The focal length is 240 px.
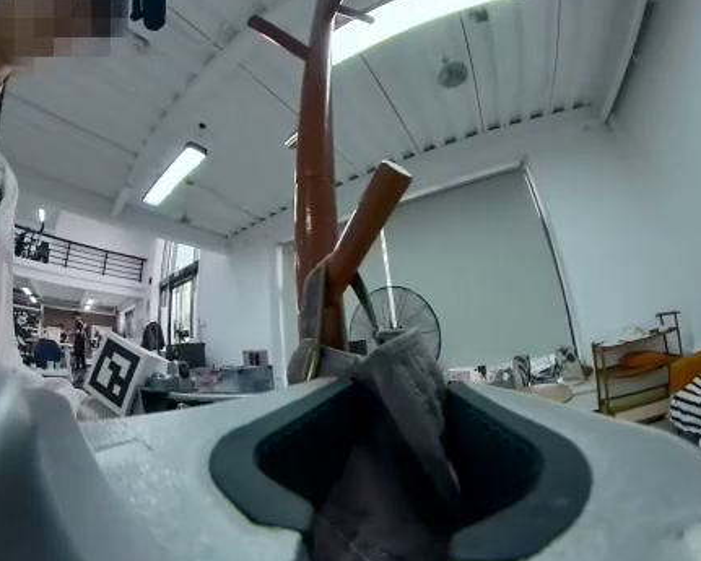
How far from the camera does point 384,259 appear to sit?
108.53 inches

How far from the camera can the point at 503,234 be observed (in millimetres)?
2047

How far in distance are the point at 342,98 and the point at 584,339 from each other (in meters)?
2.763

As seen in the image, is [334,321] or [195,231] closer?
[334,321]

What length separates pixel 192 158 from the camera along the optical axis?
1751 mm

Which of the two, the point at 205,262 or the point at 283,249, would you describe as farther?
the point at 205,262

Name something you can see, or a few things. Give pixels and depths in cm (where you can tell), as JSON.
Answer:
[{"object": "grey fabric", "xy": [374, 501]}, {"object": "pole", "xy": [316, 174], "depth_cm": 18.0}]

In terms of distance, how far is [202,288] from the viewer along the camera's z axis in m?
4.617

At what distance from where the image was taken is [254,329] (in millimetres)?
3566

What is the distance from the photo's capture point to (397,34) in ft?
3.737

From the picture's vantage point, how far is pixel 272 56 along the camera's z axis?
4.233 ft

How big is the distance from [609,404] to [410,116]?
2.875m

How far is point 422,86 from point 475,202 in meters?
1.261

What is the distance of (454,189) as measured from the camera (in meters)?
2.379

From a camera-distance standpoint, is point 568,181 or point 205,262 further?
point 205,262

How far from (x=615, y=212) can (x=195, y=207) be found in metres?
4.656

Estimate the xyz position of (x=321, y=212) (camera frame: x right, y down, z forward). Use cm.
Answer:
(-2.2, -4.8, 17.3)

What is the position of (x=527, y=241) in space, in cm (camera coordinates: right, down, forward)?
(165.3, -35.7, 190.5)
